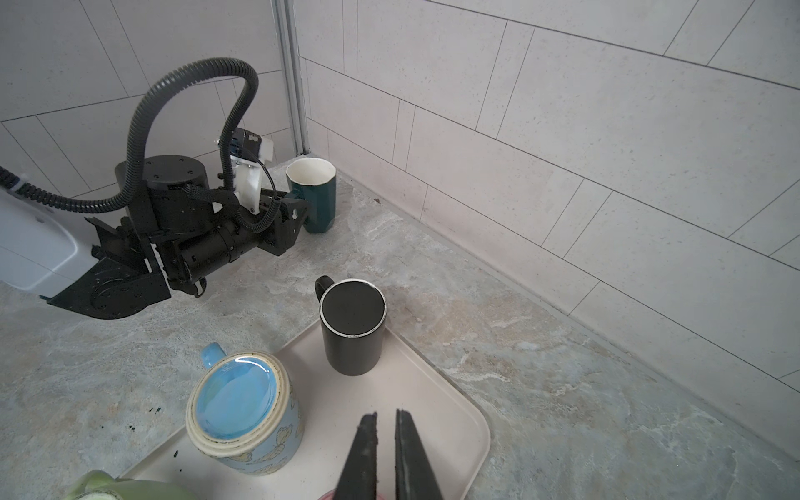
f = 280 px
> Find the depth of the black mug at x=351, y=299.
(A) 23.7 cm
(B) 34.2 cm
(B)
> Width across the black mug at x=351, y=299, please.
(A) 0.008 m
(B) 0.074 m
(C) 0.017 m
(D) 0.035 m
(B)
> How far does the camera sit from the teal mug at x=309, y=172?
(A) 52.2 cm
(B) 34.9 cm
(A)
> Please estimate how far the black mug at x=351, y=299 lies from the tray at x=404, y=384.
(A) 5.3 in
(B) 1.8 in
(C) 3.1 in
(A)
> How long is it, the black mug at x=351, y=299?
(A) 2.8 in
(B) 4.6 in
(B)
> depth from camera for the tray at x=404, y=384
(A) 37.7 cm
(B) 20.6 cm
(A)
